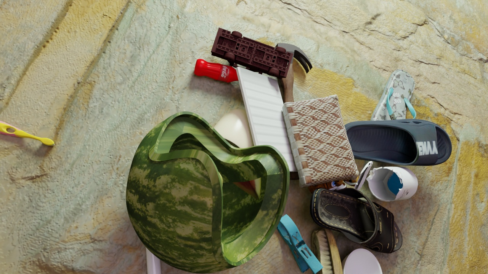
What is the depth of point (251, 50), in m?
0.739
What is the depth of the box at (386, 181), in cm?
75.5
